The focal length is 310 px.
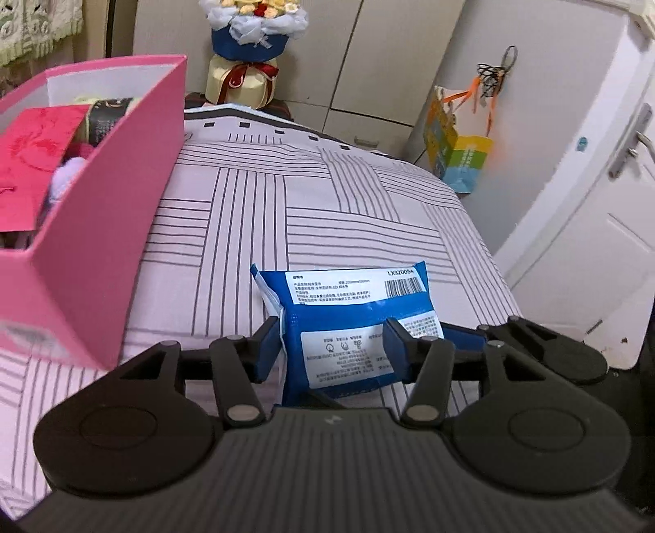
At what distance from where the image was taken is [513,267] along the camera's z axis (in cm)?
70.2

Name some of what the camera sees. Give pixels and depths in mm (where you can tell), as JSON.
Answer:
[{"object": "pink box", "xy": [115, 230], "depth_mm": 148}, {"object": "blue wipes pack", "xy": [348, 320], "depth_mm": 161}, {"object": "white door", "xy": [594, 205]}, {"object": "dark band", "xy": [107, 115]}]

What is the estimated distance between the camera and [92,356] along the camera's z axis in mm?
119

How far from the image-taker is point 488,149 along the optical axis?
25.98 inches

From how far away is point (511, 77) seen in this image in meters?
0.61

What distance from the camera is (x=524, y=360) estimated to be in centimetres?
7.8

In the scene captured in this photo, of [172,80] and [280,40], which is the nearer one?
[172,80]

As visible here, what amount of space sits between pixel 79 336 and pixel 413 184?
0.42 metres

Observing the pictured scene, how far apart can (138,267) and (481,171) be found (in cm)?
79.0

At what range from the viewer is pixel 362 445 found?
0.167 ft

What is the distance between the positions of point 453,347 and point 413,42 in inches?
42.40

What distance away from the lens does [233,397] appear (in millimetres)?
66

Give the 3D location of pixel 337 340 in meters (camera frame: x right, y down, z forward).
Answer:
(0.004, 0.045, 0.154)

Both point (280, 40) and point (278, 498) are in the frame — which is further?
point (280, 40)

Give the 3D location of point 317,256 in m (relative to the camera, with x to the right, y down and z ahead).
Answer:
(-0.012, 0.003, 0.267)

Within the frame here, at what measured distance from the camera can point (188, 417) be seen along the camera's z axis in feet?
0.18

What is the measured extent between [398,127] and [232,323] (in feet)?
3.55

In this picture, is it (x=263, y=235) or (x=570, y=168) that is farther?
(x=570, y=168)
